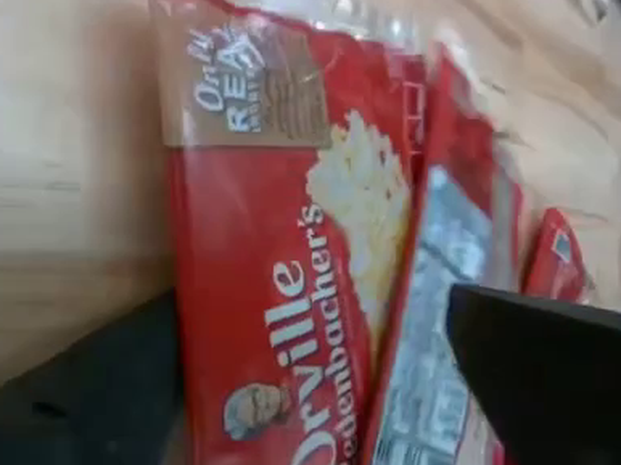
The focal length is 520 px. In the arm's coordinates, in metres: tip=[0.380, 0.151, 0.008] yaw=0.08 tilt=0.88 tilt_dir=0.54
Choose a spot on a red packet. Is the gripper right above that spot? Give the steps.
Red packet: at (275, 248)
Where the gripper would land: (313, 312)
Gap right in the image ~ -0.017 m
Gap up in the image ~ 0.014 m
Image right, in the arm's axes = (cos(yaw), sin(yaw)) = (cos(0.08), sin(0.08)) = (0.997, 0.080)
Image up, in the arm's axes = (-sin(yaw), cos(yaw)) = (-0.080, 0.997)
Move = gap right * image right + gap up * image up = -0.017 * (0.997, 0.080) + 0.014 * (-0.080, 0.997) = (-0.018, 0.013) m
Goal = tip + move = (0.380, 0.151) + (-0.018, 0.013) = (0.362, 0.164) m
Length of the move = sqrt((-0.018)**2 + 0.013**2) = 0.022 m
Lined up (within 0.02 m)? 0.022 >= 0.02, so no
